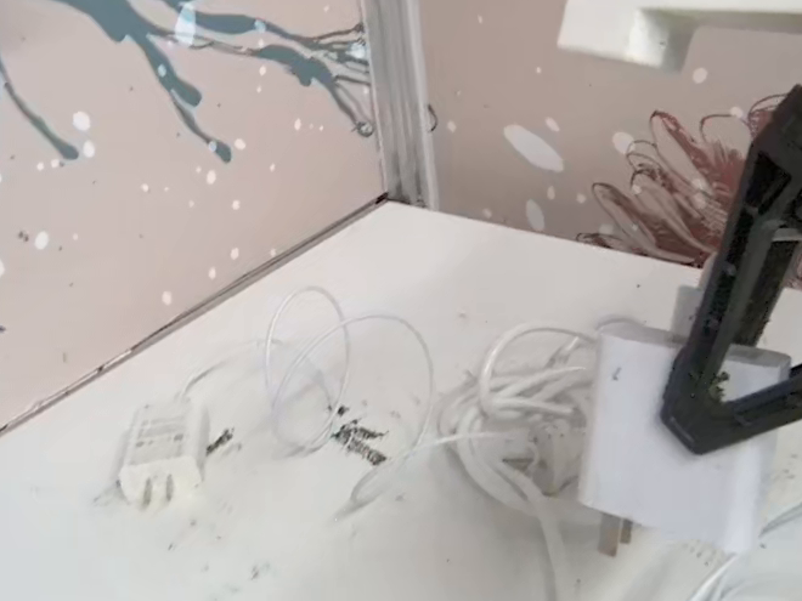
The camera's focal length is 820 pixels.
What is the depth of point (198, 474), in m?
0.47
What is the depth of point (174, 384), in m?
0.59
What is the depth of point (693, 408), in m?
0.22
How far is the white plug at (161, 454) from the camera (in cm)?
50.6
